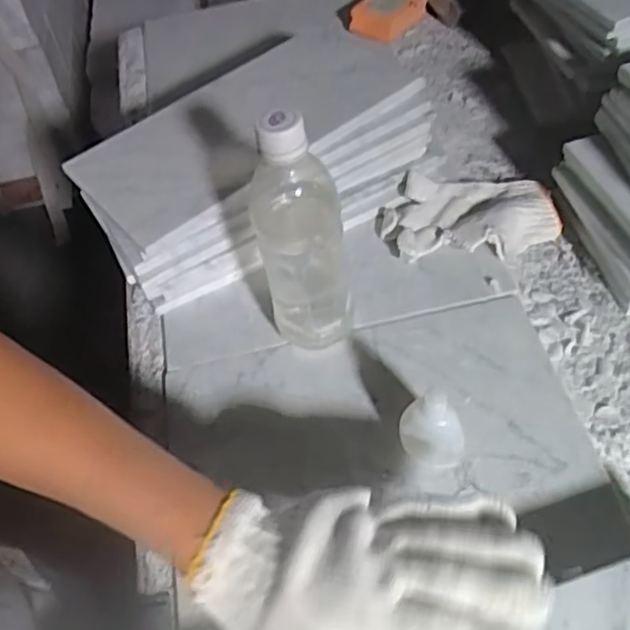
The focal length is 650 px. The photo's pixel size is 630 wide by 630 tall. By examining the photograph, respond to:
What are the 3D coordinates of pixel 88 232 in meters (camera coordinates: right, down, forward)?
(-0.582, -0.213, 1.678)

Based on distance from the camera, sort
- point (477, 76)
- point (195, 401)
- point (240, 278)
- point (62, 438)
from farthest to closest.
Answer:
point (477, 76) > point (240, 278) > point (195, 401) > point (62, 438)

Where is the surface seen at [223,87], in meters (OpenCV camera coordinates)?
(-0.090, -0.221, 0.635)

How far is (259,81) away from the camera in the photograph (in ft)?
2.069

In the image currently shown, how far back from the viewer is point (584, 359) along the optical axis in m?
0.526

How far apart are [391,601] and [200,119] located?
466mm

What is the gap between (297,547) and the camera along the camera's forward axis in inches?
12.84

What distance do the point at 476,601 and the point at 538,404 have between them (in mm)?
211

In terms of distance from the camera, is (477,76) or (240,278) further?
(477,76)

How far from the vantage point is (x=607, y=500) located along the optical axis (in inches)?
17.71

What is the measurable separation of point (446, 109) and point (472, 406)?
1.242ft

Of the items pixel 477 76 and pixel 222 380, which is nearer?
pixel 222 380

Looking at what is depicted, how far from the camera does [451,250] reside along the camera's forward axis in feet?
1.923

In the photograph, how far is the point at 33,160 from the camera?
1.650 meters

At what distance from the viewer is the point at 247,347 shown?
554mm

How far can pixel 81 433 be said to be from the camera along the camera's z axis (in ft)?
1.126

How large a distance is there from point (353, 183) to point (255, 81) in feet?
0.455

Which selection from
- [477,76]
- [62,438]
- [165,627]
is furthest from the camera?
[477,76]

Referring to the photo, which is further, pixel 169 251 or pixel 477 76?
pixel 477 76

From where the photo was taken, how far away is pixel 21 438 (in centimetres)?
33.3

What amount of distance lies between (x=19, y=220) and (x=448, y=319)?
4.770ft

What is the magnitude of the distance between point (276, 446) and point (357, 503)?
16.5 centimetres

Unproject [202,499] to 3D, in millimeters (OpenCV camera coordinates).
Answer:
(-61, 99, 350)
